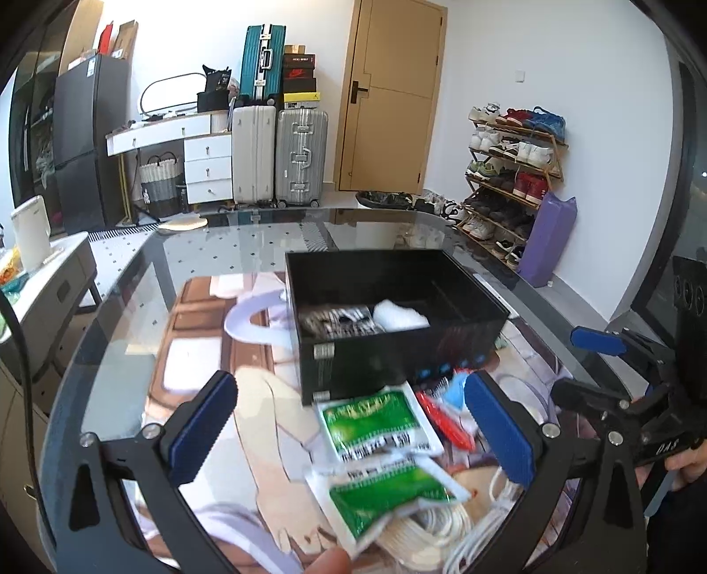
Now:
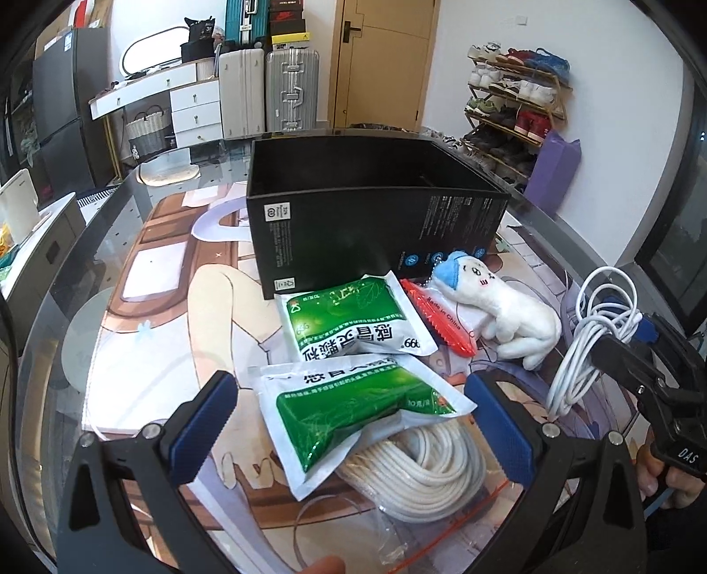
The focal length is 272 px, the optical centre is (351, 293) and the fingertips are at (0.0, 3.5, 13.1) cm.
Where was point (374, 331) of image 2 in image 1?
[396, 438]
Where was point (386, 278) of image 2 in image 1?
[403, 389]
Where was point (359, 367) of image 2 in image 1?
[387, 466]
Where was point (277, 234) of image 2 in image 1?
[321, 367]
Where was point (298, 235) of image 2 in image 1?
[337, 364]
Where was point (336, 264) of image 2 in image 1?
[364, 380]
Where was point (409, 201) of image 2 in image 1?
[427, 334]
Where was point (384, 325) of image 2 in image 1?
[403, 433]
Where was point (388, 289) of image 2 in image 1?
[405, 401]
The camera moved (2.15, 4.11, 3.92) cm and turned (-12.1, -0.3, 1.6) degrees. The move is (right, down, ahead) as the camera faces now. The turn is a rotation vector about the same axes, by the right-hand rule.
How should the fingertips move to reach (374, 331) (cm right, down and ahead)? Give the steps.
In image 1: (396, 438)
Lens distortion: too large to triangulate
Depth by eye ≈ 13.9 cm
Right of the camera = (x - centre x) · depth / focal length = (374 - 351) · 13.9 / 272 = 1.2 cm
Down from the camera = (y - centre y) · depth / focal length = (331 - 293) · 13.9 / 272 = 1.9 cm
Offset = (right, down, depth) - fingertips = (1.2, 1.9, 13.9) - (0.0, 3.5, 13.1) = (1.2, -1.6, 0.8) cm
Would closing now pinch that exact spot? maybe
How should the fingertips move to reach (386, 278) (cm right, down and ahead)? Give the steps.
In image 1: (403, 389)
Lens distortion: too large to triangulate
Depth by eye ≈ 18.3 cm
Right of the camera = (x - centre x) · depth / focal length = (386 - 351) · 18.3 / 272 = 2.4 cm
Down from the camera = (y - centre y) · depth / focal length = (278 - 293) · 18.3 / 272 = -1.0 cm
Offset = (right, down, depth) - fingertips = (2.4, -1.0, 18.3) - (0.0, 3.5, 13.1) = (2.4, -4.5, 5.2) cm
Would closing now pinch that exact spot? no
